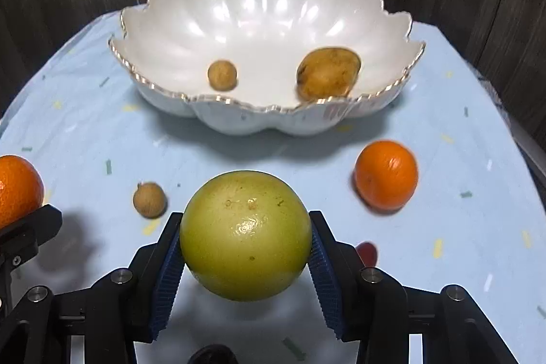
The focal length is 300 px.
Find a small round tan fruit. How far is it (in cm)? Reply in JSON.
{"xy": [148, 196], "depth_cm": 18.0}
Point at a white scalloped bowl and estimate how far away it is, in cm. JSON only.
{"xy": [263, 22], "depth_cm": 34.7}
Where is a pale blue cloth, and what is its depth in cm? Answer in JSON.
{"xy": [472, 227], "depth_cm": 16.2}
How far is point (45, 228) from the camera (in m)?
0.116
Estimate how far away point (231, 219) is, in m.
0.086
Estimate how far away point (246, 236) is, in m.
0.083
